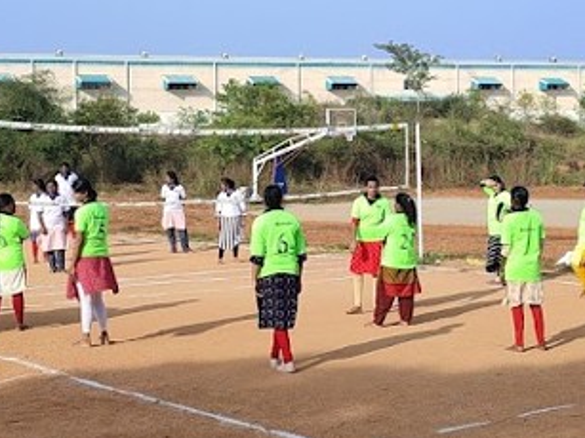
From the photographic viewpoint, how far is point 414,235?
14617 millimetres

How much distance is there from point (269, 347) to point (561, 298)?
6052mm

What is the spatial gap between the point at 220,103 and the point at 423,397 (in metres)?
50.1

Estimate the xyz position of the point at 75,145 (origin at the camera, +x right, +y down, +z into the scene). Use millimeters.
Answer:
(-7439, -2510, 41690)

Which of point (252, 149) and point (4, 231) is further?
point (252, 149)

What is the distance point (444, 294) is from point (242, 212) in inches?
234

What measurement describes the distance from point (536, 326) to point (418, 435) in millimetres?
4020

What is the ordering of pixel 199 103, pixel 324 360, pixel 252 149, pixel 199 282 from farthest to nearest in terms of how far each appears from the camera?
pixel 199 103, pixel 252 149, pixel 199 282, pixel 324 360

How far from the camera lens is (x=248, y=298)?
17.1 meters

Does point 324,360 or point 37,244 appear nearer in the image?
point 324,360

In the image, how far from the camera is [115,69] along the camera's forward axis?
6787 centimetres

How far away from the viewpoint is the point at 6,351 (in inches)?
488

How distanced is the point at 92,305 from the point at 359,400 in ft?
12.3

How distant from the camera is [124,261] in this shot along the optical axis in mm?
22552

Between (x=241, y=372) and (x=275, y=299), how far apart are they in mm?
750

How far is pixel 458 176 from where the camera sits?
51147mm

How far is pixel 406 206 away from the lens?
13886 mm

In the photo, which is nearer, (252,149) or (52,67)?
(252,149)

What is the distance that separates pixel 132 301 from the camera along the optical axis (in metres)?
16.6

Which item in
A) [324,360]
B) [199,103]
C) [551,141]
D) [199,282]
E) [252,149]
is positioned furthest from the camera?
[199,103]

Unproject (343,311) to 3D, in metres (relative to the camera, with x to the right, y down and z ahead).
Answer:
(0.65, 1.18, 15.77)

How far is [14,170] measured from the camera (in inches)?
1623

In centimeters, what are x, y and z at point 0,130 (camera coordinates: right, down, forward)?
(-981, -298, 4084)
